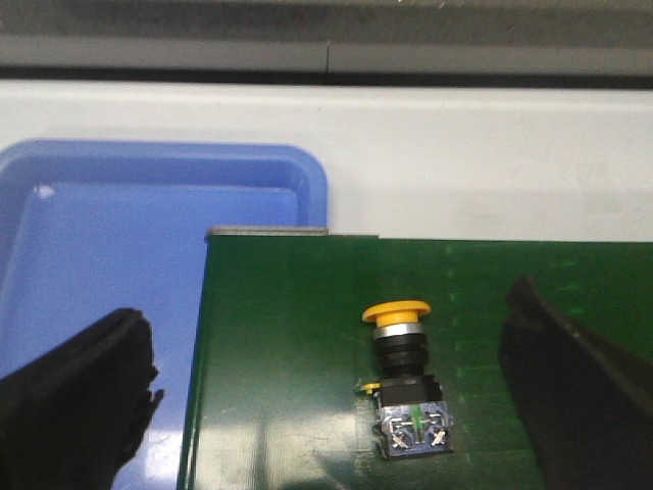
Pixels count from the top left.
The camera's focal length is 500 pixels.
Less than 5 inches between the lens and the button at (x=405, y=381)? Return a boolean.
False
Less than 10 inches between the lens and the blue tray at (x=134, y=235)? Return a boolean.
False
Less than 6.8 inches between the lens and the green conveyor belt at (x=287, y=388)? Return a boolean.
False
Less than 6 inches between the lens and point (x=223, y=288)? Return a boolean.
False
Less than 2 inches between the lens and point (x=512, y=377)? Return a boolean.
False
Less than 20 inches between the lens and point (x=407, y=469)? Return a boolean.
True
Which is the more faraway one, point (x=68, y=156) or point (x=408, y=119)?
Point (x=408, y=119)
